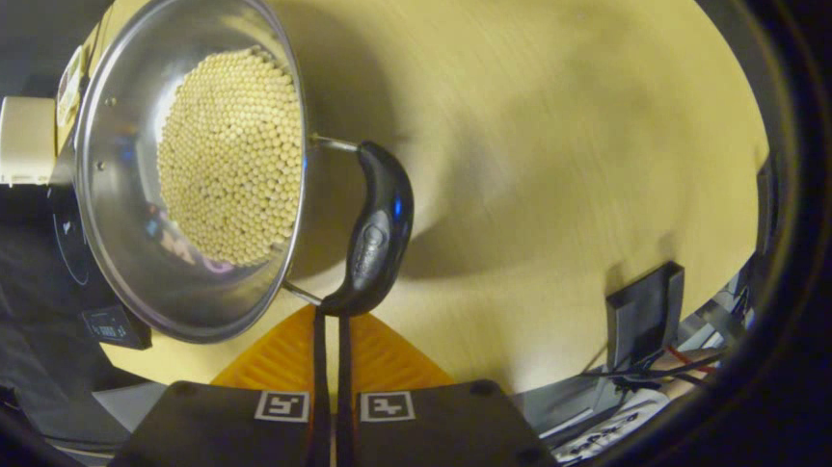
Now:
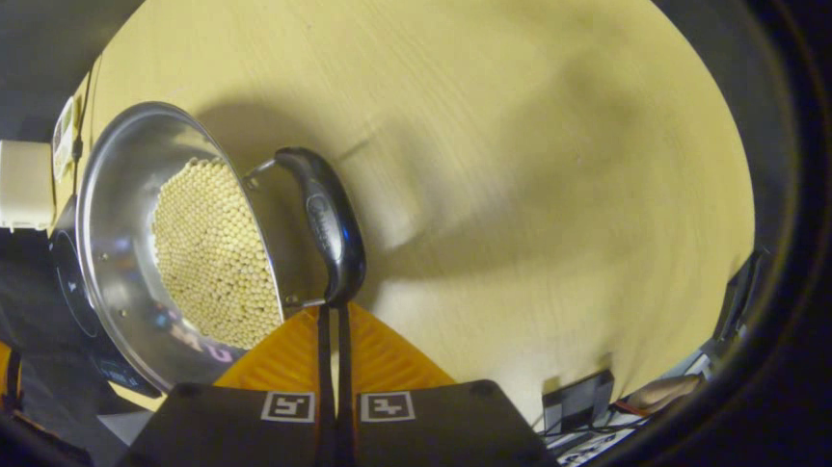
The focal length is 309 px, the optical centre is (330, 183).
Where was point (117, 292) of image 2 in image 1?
[109, 204]
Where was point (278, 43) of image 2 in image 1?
out of view
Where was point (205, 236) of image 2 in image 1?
[211, 124]
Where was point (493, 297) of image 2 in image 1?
[522, 146]
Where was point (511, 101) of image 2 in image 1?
out of view
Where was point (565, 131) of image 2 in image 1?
[557, 2]
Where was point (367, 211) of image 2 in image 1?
[382, 67]
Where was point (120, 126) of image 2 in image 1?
[138, 22]
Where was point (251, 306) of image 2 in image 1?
[254, 191]
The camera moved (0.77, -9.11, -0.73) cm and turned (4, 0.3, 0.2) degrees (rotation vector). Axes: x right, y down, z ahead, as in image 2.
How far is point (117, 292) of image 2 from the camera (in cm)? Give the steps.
Same point in image 1: (109, 204)
Lens distortion: too large to triangulate
Estimated depth ~ 25.4 cm
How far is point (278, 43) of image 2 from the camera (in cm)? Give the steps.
Same point in image 1: out of view, so can't triangulate
Estimated depth ~ 23.7 cm
